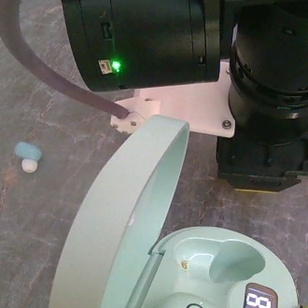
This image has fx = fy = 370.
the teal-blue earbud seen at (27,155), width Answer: Somewhere near 2.0 centimetres.
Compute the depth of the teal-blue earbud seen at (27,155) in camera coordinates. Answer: About 30.0 centimetres from the camera.
